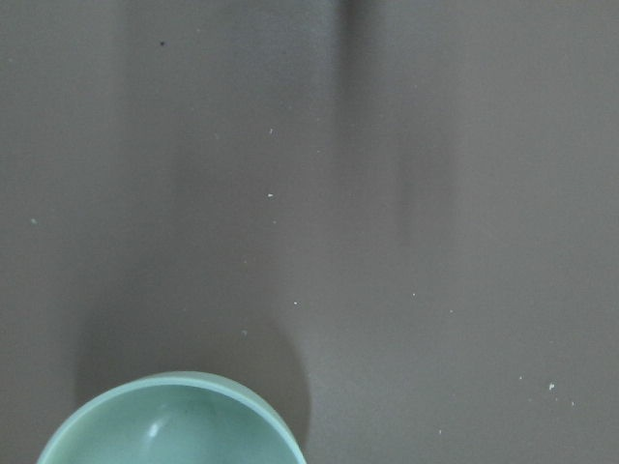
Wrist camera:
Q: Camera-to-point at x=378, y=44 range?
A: Approximately 10.1 inches
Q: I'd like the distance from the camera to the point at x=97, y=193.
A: Approximately 10.1 inches
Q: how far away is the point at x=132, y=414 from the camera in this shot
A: Approximately 9.4 inches
